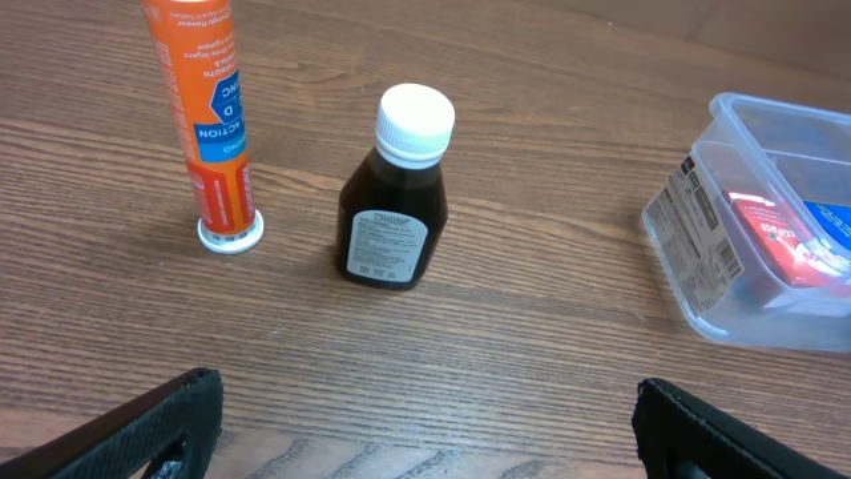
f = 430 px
To slide the white cap at (415, 121) until it touches the orange tube, which way, left or right, must the white cap at (415, 121) be pushed as seen in the image?
Left.
If a spotlight sweeping sideways lit the white cap at (415, 121) first and then the orange tube, which way was it moving, left or right?
Left.
